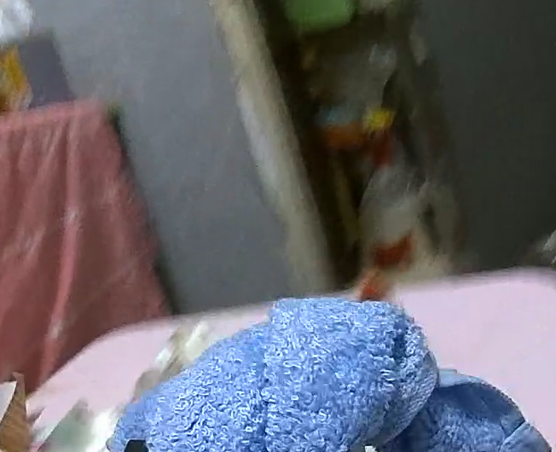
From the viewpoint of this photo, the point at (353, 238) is 180cm away.
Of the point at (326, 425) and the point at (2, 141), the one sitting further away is the point at (2, 141).
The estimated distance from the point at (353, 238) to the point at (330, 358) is 171cm.
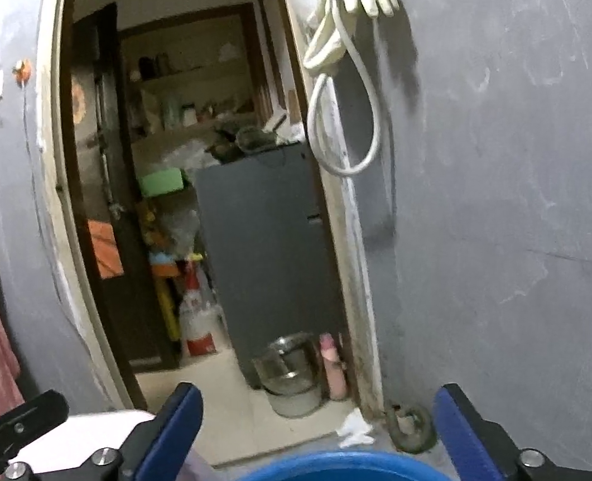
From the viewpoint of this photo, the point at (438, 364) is 74cm away.
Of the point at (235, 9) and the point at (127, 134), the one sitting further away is the point at (235, 9).
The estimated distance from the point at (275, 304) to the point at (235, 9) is 194cm.
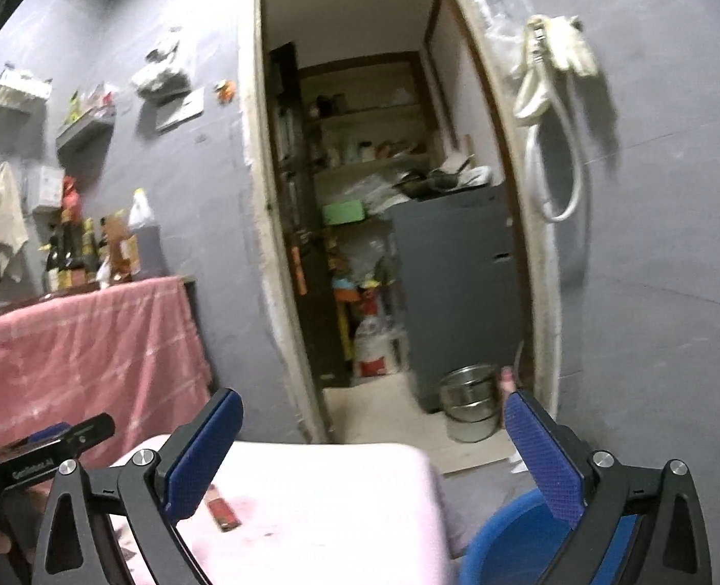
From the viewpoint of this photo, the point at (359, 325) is 175cm away.
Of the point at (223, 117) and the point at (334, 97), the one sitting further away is the point at (334, 97).
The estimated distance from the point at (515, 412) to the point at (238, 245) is 79cm.
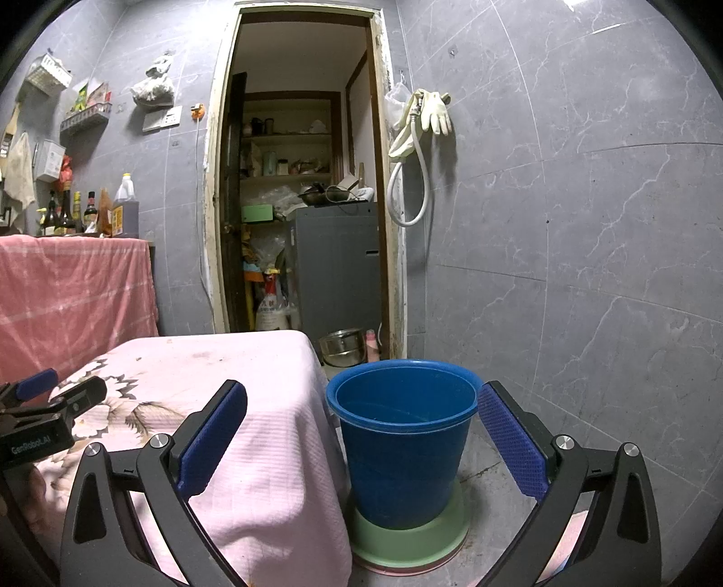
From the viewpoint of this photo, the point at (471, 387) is 45cm away.
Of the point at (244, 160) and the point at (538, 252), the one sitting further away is the point at (244, 160).
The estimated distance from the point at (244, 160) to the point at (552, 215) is 220cm.
